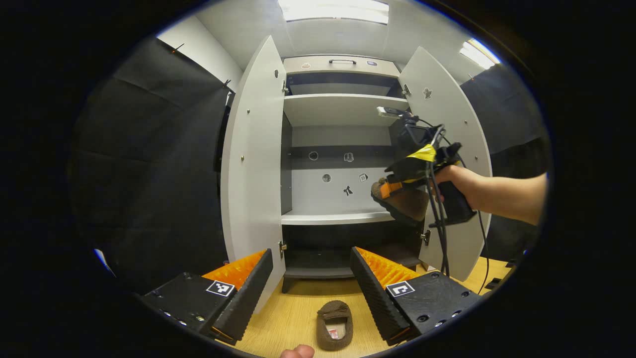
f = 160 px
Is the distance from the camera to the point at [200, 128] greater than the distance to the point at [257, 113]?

yes

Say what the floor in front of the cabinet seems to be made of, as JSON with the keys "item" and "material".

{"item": "floor", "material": "wood or wood-effect laminate"}

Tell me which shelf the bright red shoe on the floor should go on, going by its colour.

The shoe on the floor is brown rather than bright red, and its colour doesn't show which shelf it should go on.

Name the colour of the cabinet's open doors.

The cabinet's open doors are white or light grey.

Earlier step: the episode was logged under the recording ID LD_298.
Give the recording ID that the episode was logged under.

The episode was logged under the recording ID LD_298.

